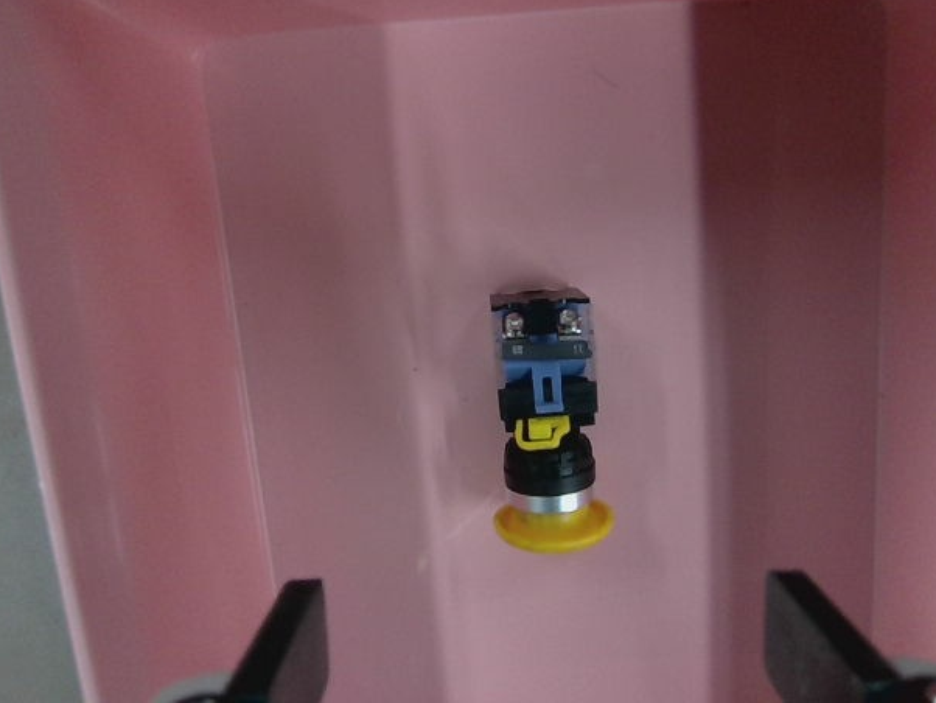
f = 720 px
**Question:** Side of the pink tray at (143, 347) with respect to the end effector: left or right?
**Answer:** left

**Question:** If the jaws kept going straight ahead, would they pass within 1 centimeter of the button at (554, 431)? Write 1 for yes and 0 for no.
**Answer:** 0

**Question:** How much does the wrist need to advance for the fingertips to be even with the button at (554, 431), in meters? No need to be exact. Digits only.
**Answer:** 0.05

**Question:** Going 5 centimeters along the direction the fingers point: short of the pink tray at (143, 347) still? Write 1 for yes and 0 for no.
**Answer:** 0

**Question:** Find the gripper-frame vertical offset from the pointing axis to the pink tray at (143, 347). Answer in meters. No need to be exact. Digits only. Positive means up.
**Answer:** 0.05

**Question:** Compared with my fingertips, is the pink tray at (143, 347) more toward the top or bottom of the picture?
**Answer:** top

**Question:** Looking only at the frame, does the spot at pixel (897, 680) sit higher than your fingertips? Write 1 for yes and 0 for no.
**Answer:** 0

